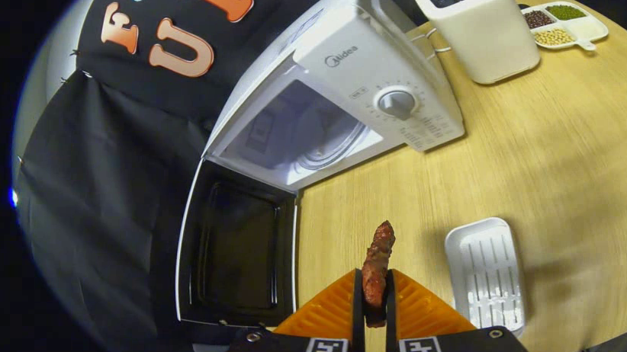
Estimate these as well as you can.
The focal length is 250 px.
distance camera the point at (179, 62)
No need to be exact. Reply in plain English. Looking through the camera, the point at (179, 62) is about 77cm away.
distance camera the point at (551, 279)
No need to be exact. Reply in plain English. Looking through the camera, the point at (551, 279) is about 15cm away.
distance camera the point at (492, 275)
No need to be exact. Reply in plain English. Looking through the camera, the point at (492, 275) is about 19cm away.
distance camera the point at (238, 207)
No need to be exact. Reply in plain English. Looking through the camera, the point at (238, 207) is about 49cm away.
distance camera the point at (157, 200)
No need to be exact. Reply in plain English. Looking through the camera, the point at (157, 200) is about 92cm away.
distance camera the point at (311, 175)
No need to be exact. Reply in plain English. Looking through the camera, the point at (311, 175) is about 51cm away.
